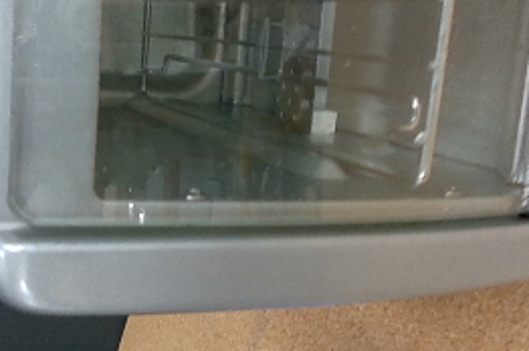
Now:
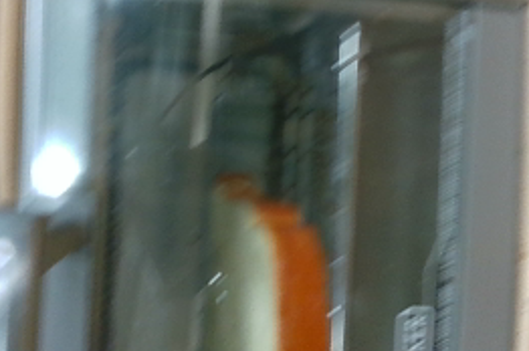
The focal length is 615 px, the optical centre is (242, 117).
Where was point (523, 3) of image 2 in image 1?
out of view
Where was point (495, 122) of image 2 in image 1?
out of view
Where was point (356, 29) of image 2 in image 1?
out of view
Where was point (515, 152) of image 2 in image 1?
out of view
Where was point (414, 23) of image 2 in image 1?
out of view
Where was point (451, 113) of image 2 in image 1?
out of view
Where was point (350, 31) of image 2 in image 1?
out of view
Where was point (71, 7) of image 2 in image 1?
out of view
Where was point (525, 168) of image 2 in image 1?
out of view
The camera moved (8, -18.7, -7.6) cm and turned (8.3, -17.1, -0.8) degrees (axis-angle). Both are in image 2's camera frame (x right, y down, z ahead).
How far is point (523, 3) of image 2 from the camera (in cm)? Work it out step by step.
Same point in image 1: out of view, so can't triangulate
Depth by eye ≈ 22.8 cm
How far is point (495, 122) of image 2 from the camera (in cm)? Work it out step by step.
Same point in image 1: out of view, so can't triangulate
Depth by eye ≈ 22.8 cm
